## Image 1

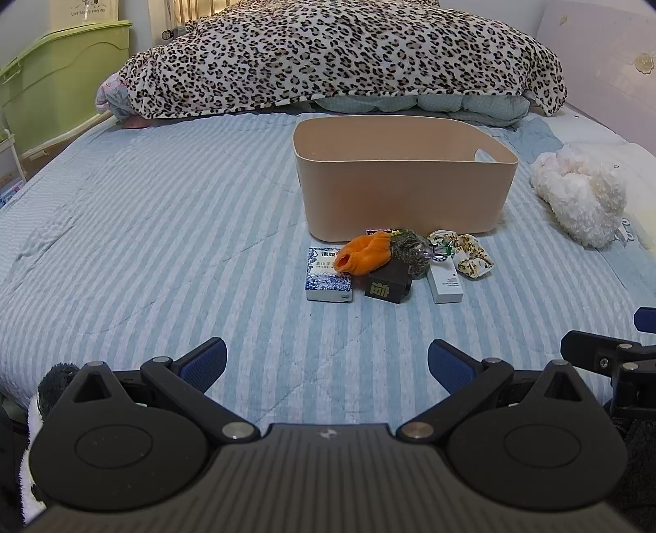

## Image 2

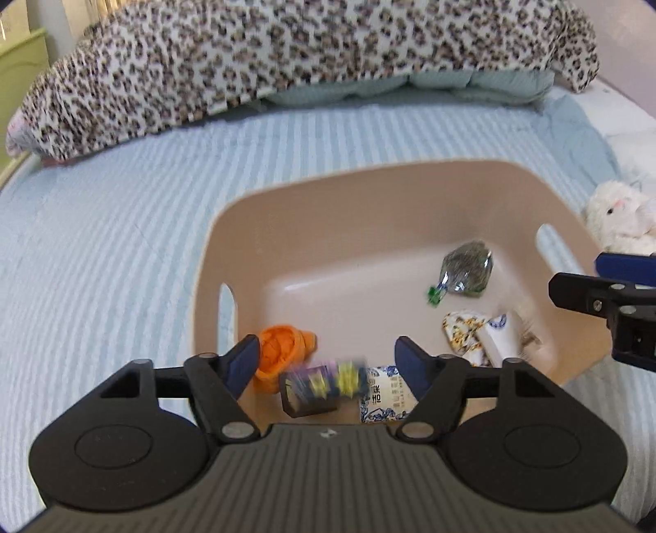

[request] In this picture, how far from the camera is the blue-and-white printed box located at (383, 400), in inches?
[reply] 8.2
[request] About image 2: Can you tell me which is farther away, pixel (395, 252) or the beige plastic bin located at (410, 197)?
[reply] pixel (395, 252)
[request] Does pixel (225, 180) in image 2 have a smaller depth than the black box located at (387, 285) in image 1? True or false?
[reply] False
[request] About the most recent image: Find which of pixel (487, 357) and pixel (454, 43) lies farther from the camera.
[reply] pixel (454, 43)
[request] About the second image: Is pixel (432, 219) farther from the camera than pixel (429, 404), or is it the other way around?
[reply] pixel (432, 219)
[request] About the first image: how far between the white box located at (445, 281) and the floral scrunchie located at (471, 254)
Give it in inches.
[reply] 2.4
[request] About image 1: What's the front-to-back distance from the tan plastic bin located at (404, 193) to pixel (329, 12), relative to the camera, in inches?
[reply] 11.2
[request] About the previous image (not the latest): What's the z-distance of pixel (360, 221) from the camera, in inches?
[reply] 13.9
